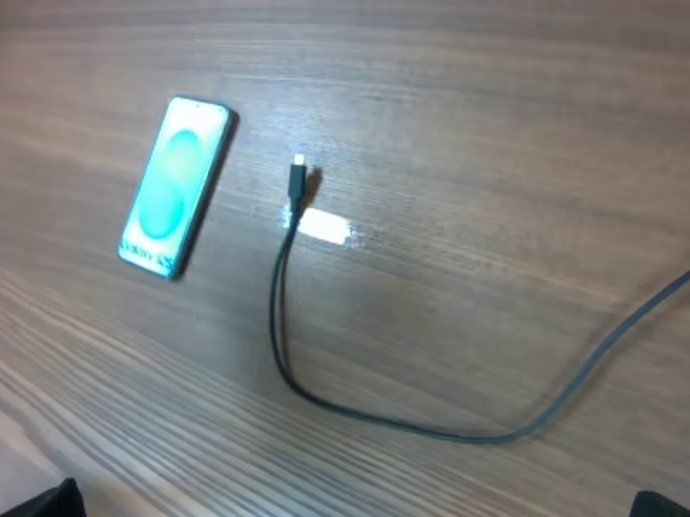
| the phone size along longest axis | 14 centimeters |
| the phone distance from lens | 45 centimeters |
